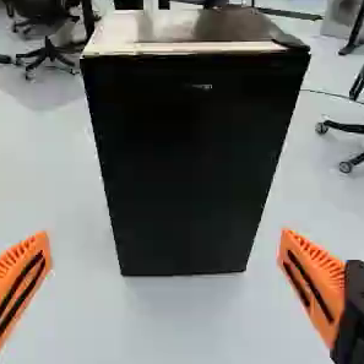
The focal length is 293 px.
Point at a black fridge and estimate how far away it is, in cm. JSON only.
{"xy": [191, 162], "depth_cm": 75.1}
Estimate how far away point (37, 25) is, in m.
2.28
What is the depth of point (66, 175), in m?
1.55
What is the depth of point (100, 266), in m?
1.12
